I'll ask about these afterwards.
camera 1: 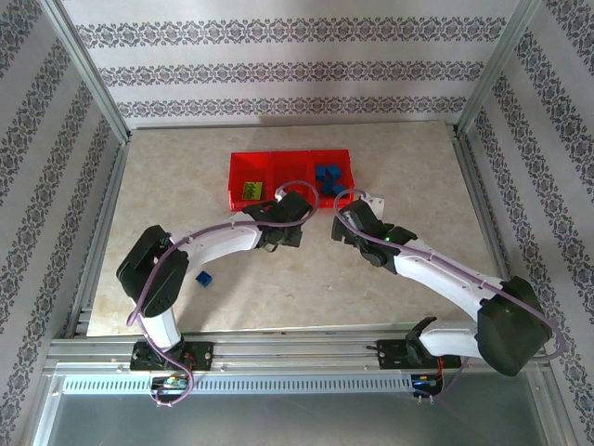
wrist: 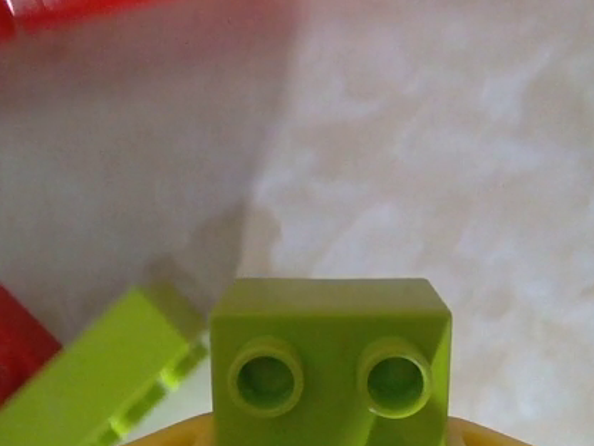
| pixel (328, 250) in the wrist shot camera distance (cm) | 16 |
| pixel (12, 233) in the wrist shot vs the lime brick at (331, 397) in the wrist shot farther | pixel (12, 233) in the wrist shot |
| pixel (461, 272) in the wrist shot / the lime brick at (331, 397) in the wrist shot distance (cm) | 10 |
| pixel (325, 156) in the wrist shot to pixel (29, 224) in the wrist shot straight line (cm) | 9 |
